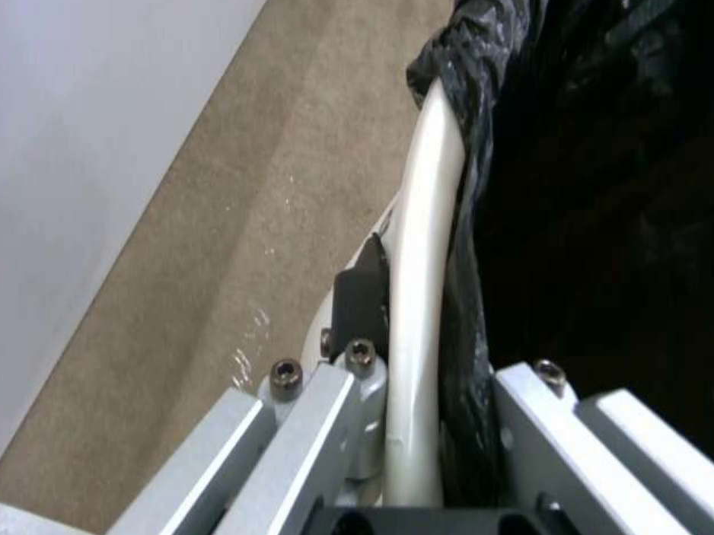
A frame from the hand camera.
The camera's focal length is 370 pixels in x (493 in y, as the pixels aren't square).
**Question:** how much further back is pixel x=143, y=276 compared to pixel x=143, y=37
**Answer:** Around 11.1 cm.

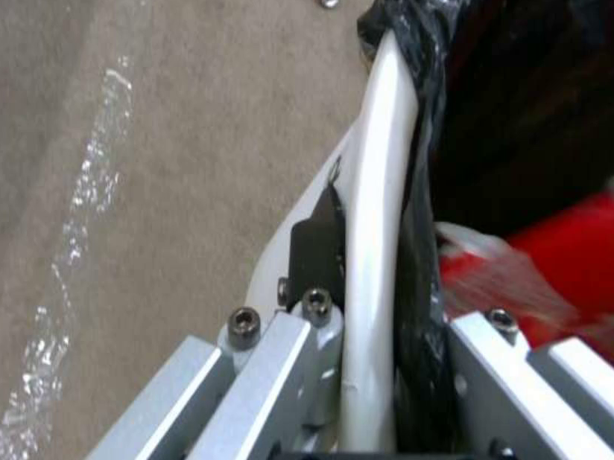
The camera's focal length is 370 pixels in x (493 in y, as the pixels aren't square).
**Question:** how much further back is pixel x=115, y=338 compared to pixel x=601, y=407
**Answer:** Around 39.9 cm.

